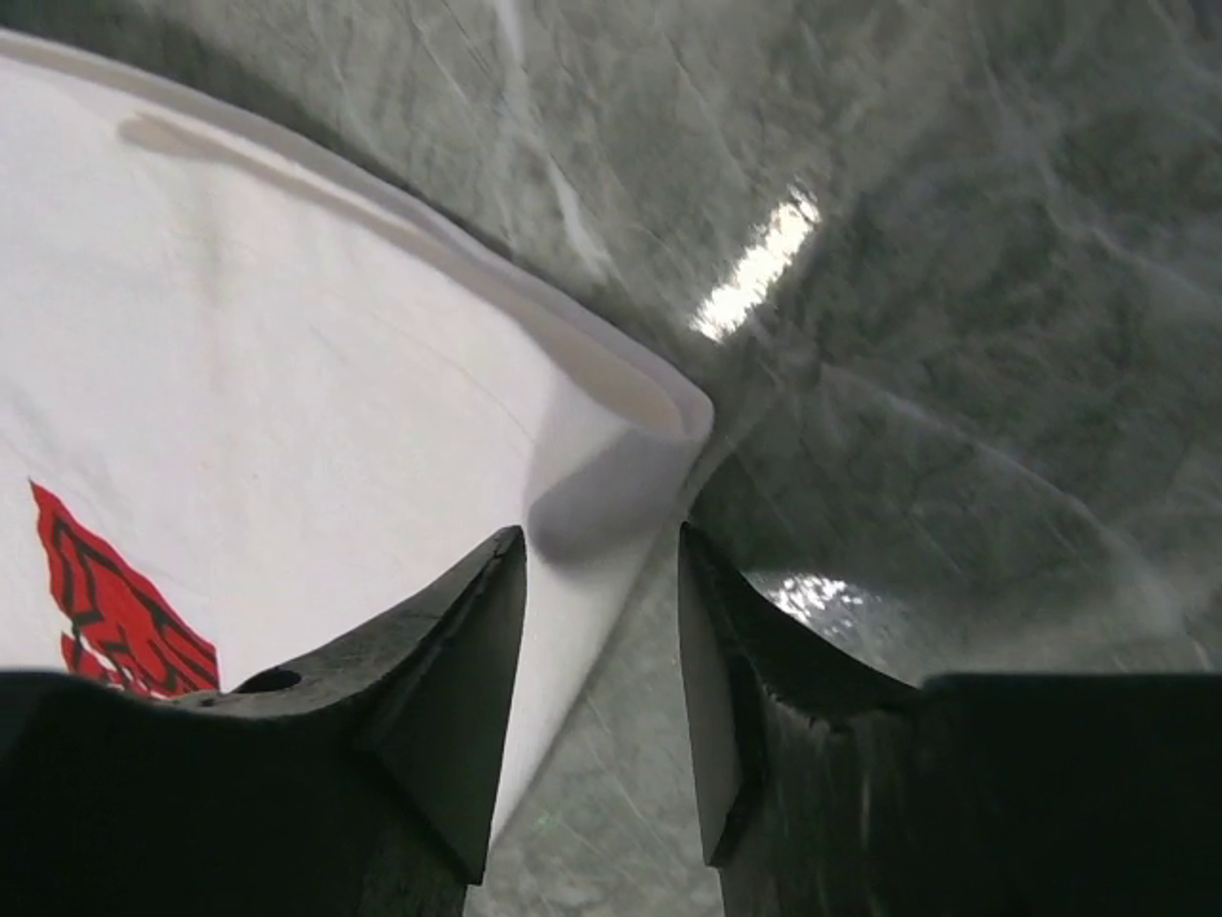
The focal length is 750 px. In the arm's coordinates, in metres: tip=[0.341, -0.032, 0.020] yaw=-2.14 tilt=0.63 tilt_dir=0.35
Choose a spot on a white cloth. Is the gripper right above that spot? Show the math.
White cloth: pixel (281, 390)
Going straight down, the gripper lands at: (611, 537)
Error right in the picture ≈ -0.099 m
Error up in the picture ≈ 0.010 m
Picture right, in the arm's axes = (cos(yaw), sin(yaw)) = (cos(-2.14), sin(-2.14)) = (-0.539, -0.842)
Picture up, in the arm's axes = (-sin(yaw), cos(yaw)) = (0.842, -0.539)
Move = error right · picture right + error up · picture up = -0.099 · (-0.539, -0.842) + 0.010 · (0.842, -0.539) = (0.062, 0.078) m
Goal = tip + move = (0.341, -0.032) + (0.062, 0.078) = (0.403, 0.046) m
Length of the move = √(0.062² + 0.078²) = 0.100 m
Lined up (within 0.02 m)? 0.100 ≥ 0.02, so no
